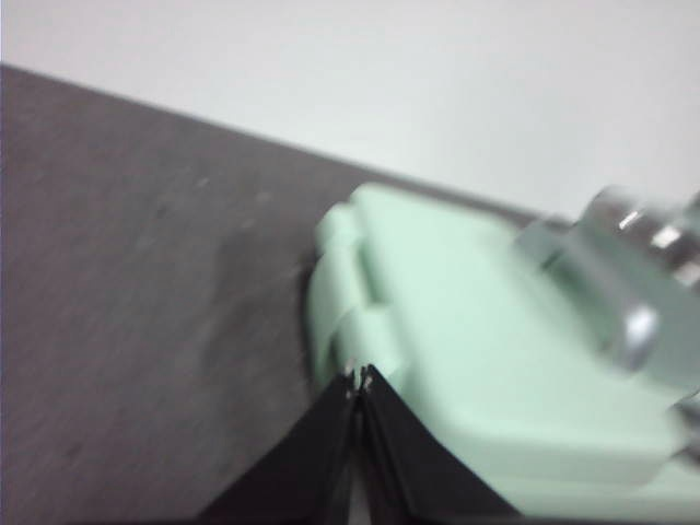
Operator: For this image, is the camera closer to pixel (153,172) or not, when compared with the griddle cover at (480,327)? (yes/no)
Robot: no
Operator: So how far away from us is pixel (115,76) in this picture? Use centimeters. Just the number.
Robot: 62.8
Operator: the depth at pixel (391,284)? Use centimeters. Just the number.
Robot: 30.3
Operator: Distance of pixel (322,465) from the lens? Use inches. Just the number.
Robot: 3.1
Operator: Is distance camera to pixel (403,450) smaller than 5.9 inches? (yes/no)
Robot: yes
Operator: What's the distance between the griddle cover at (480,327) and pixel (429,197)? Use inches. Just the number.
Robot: 18.4
